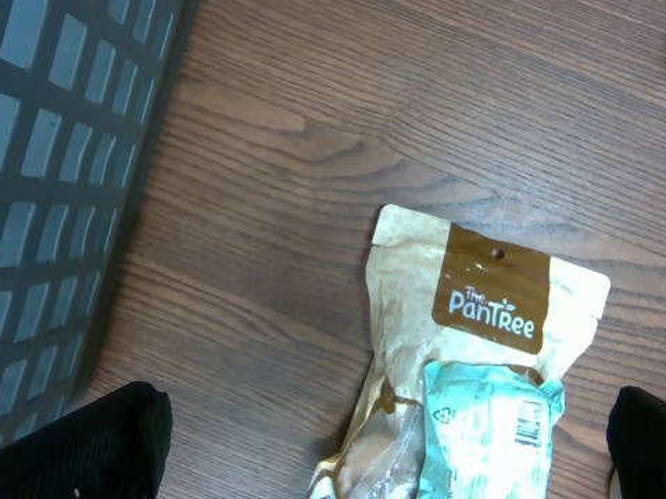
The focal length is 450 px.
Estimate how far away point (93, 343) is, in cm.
26.8
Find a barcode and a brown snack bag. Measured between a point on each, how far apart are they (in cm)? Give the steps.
Barcode: pixel (532, 408), depth ≈ 23.8 cm
Brown snack bag: pixel (479, 302), depth ≈ 25.9 cm
Gap across the image ≈ 5.9 cm
Depth gap = 25.9 - 23.8 = 2.1 cm
Distance = √(gap across the image² + depth gap²) = √(5.9² + 2.1²) = 6.3 cm
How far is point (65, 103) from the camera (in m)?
0.176
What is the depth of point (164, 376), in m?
0.294
